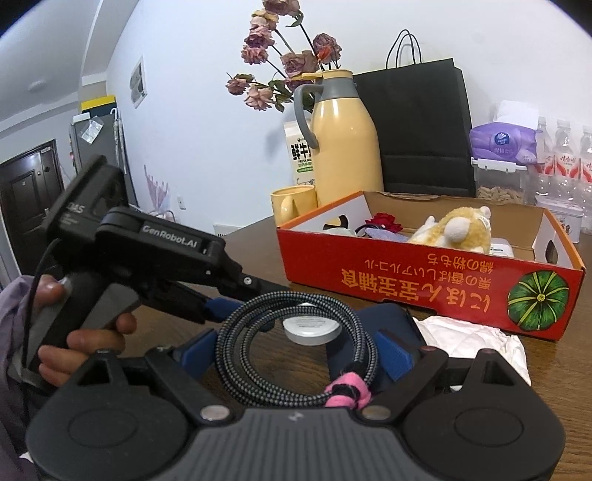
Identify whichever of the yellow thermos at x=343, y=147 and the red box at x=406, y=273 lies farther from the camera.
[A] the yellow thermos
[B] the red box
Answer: A
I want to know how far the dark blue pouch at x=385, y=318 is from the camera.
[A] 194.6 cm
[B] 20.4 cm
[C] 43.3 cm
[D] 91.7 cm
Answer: B
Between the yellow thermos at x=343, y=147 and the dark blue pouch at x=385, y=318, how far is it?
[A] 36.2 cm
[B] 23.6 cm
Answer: A
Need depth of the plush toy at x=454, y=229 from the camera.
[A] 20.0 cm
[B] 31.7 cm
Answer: A
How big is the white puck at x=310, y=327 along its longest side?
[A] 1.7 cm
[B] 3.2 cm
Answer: B
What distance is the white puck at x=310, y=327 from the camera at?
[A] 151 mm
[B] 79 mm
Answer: A
